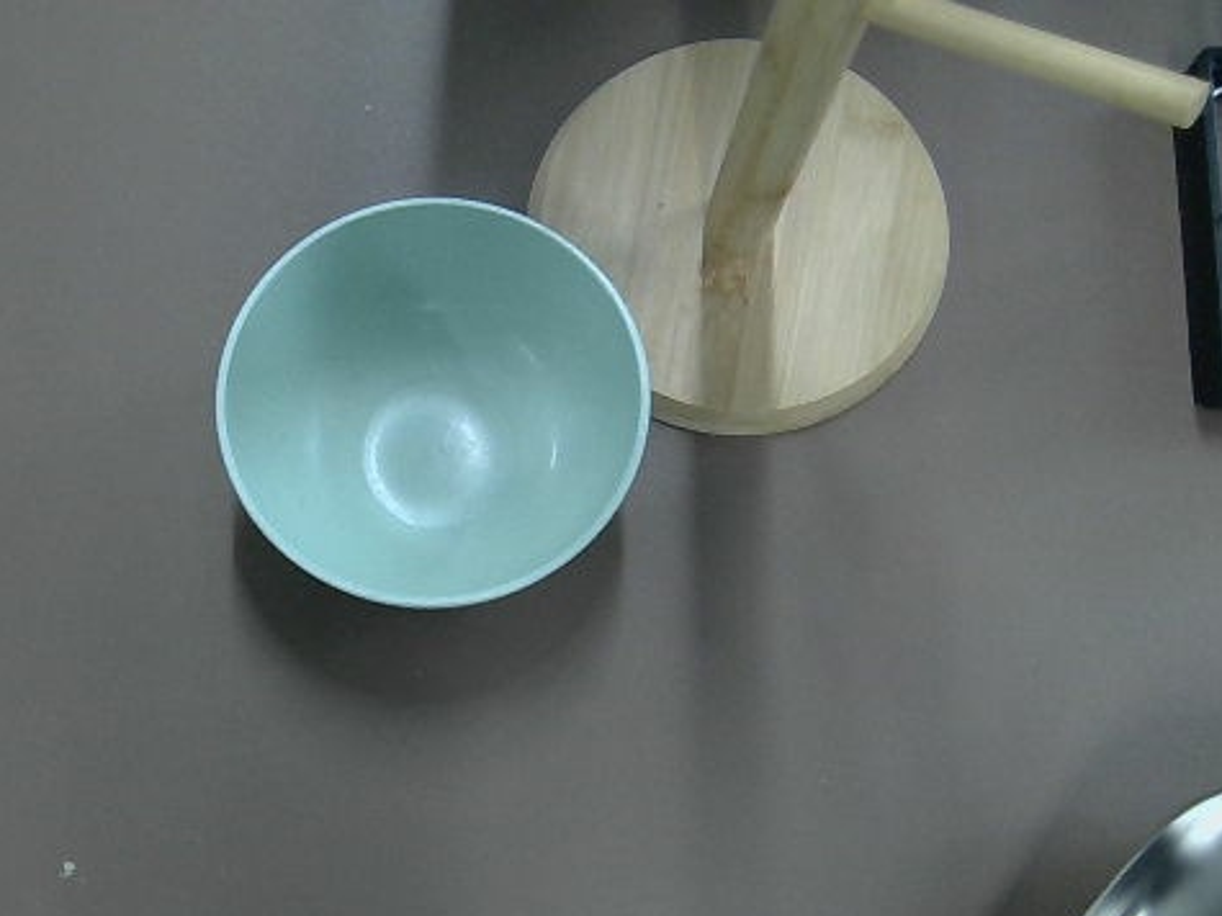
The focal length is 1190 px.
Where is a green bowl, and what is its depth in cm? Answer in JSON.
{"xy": [433, 371], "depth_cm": 41.9}
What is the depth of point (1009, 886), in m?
0.390
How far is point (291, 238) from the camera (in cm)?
44.2
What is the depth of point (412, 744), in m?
0.405
